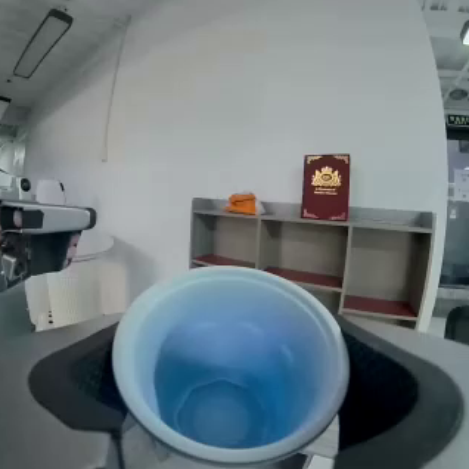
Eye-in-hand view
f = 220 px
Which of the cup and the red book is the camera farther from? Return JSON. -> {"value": "red book"}
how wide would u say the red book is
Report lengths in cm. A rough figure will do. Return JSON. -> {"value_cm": 16}
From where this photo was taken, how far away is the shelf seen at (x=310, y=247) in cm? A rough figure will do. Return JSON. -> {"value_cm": 84}
